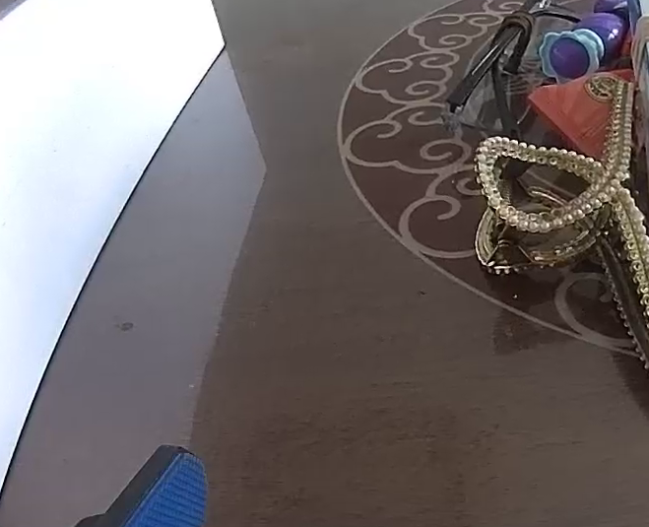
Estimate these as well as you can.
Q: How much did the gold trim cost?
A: I can't tell its price from the photo.
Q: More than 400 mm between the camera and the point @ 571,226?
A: nope
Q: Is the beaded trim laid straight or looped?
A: The beaded trim is looped over itself.
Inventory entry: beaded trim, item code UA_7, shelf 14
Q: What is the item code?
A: The item code is UA_7.
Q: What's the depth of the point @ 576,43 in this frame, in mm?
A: approx. 210 mm
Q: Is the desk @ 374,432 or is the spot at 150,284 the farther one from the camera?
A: the spot at 150,284
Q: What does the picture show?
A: A dark brown tabletop with a pale swirl design has a pile of small items at the upper right, including gold beaded trim, something red and a purple and light blue object, with a bright white surface at the left.
